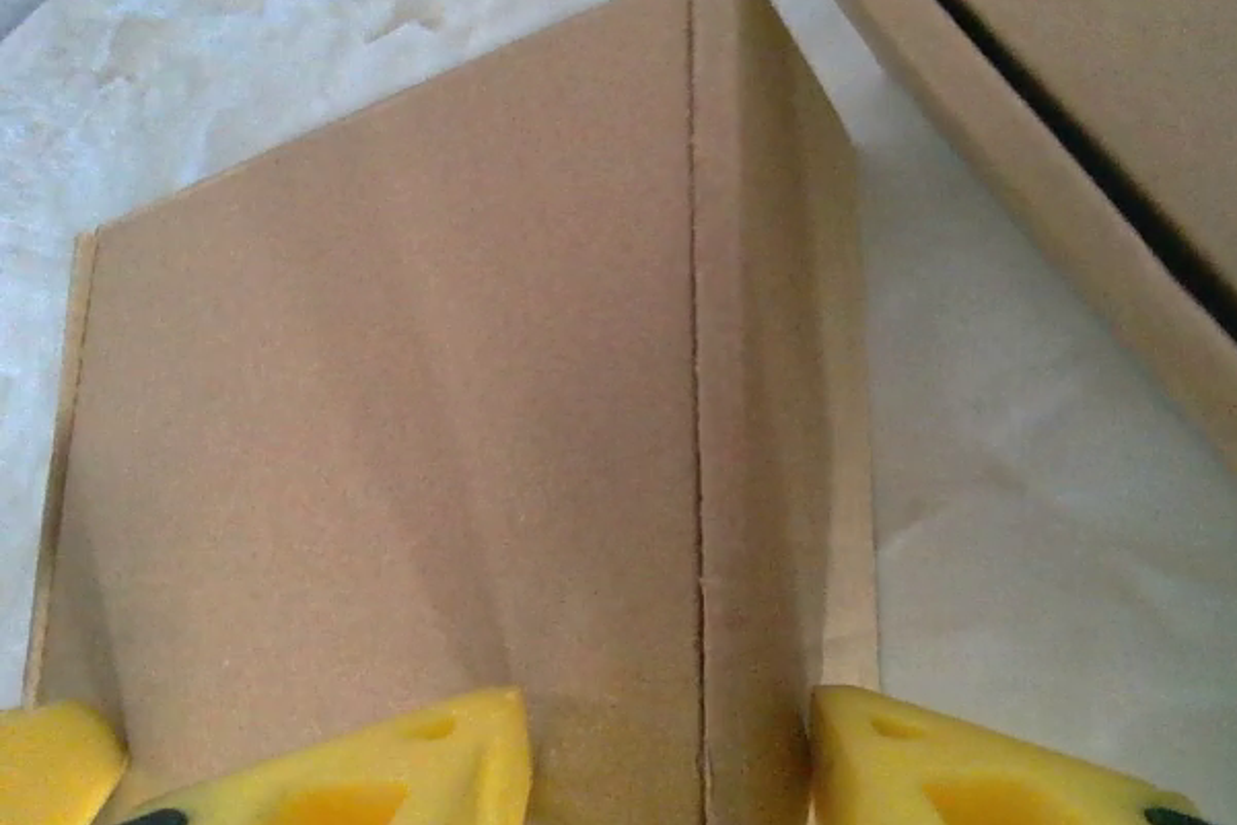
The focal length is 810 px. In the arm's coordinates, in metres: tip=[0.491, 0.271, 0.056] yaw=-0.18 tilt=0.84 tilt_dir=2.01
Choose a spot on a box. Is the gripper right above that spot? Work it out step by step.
Box: at (468, 391)
Where the gripper would land: (664, 728)
Gap right in the picture ≈ -0.025 m
Gap up in the picture ≈ 0.041 m
Picture right, in the arm's axes = (cos(yaw), sin(yaw)) = (cos(-0.18), sin(-0.18)) = (0.984, -0.179)
Picture up, in the arm's axes = (-sin(yaw), cos(yaw)) = (0.179, 0.984)
Move = gap right × picture right + gap up × picture up = -0.025 × (0.984, -0.179) + 0.041 × (0.179, 0.984) = (-0.017, 0.045) m
New position = tip + move = (0.491, 0.271) + (-0.017, 0.045) = (0.474, 0.316) m
Length of the move = √((-0.017)² + 0.045²) = 0.048 m
Lined up (within 0.02 m)? 0.048 ≥ 0.02, so no
